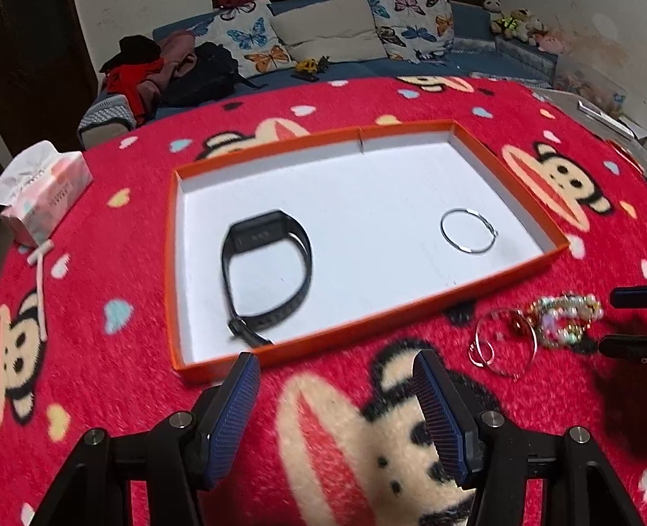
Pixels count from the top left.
Prompt: what depth is the surface at 561,121 at
Reply in plain English.
Response: Relative to the camera, the surface at 561,121 sits at a depth of 39.8 cm.

Prompt: Between the surface at 454,310 and the surface at 405,202, how far is it? Reply in plain English.
Response: distance from the surface at 405,202 to the surface at 454,310 is roughly 10.8 cm

Prompt: In this picture, how far from the camera is the surface at 566,218? Reply in plain English.
Response: The camera is separated from the surface at 566,218 by 26.2 cm.

